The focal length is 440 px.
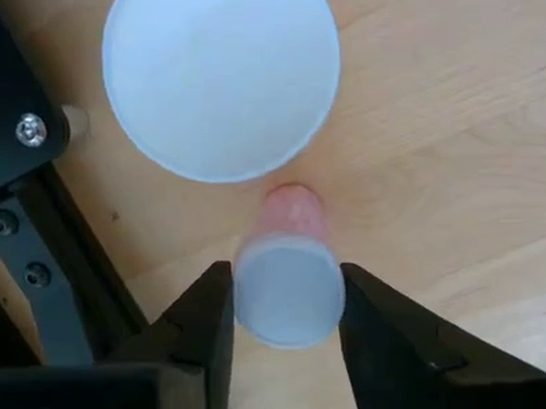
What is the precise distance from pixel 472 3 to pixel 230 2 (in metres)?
0.094

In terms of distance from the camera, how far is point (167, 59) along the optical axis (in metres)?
0.077

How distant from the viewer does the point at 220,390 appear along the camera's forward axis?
70 mm

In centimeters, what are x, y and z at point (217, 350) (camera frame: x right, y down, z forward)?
(-0.8, 2.2, 6.6)

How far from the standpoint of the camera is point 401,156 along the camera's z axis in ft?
0.488

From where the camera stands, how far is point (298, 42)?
76 mm

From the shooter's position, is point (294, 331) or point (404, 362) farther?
point (294, 331)

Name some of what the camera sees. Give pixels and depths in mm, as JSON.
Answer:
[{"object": "white cap", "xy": [287, 288], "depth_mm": 95}, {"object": "larger white-capped bottle", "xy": [219, 67], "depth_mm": 77}]

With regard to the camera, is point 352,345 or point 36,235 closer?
point 352,345

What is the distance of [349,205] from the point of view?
0.155 m

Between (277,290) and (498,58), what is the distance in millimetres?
104

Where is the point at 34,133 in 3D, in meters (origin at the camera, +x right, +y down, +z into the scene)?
(-0.072, -0.022, 0.127)

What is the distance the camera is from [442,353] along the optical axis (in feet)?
0.204

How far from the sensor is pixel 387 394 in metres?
0.072

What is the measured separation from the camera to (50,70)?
146 mm

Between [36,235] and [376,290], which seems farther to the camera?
[36,235]

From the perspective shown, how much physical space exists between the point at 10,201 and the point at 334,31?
0.114 m

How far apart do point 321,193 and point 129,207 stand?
2.77 inches
